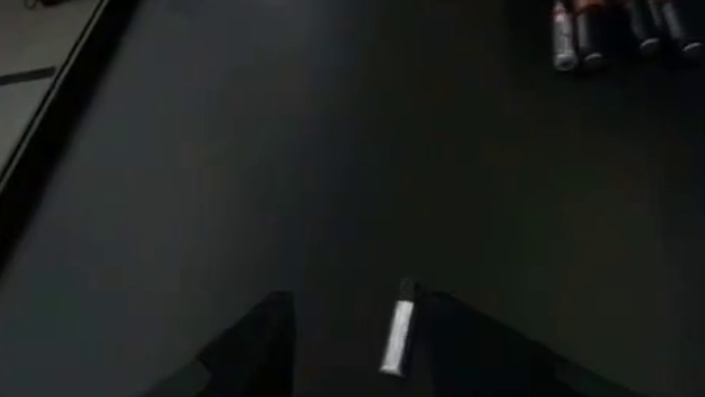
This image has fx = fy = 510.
Of the small white battery seen at (396, 330) and point (75, 16), which sits deeper in the scene? Point (75, 16)
Of point (524, 128) and point (19, 86), which sits deeper in the scene? Point (19, 86)
Of point (585, 13) and point (50, 218), which sits deeper in the scene? Point (50, 218)
Of point (493, 382) and point (241, 64), which sits deeper in the scene? Point (241, 64)
What is the distance between point (241, 64) and point (524, 128), measured point to point, in meters? Around 0.212 metres
